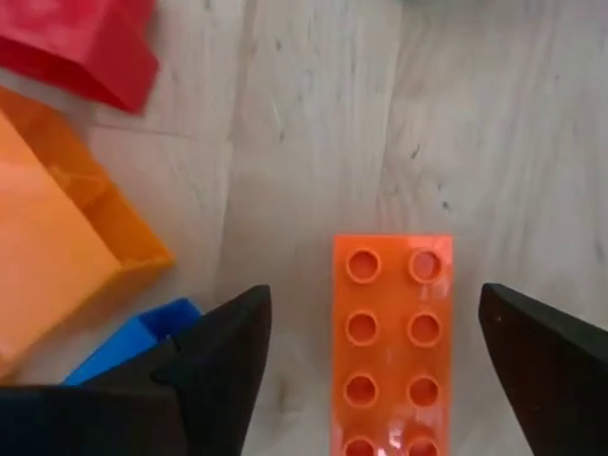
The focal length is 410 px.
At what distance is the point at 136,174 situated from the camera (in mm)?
133

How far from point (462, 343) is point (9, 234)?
12.5 centimetres

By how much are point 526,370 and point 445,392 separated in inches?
0.89

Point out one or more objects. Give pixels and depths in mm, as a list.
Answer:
- orange brick [392, 342]: 99 mm
- red brick [55, 46]: 105 mm

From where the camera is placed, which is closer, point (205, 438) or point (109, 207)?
point (205, 438)

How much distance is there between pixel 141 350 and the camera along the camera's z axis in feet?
0.322

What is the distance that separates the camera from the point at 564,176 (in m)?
0.119

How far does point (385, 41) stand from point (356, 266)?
0.073 m

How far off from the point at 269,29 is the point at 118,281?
87 millimetres

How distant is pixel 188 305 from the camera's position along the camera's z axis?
0.400 feet

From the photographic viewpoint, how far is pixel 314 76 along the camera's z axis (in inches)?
5.04

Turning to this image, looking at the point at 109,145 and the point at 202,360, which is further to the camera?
the point at 109,145

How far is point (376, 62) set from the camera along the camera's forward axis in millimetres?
126

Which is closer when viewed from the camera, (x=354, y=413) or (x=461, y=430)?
(x=354, y=413)

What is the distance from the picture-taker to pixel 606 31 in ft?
0.390

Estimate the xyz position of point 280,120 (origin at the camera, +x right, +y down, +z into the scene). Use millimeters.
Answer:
(-7, -33, 129)

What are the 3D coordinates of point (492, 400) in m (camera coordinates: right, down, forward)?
(0.057, 0.053, 0.119)

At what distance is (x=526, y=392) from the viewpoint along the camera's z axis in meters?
0.081
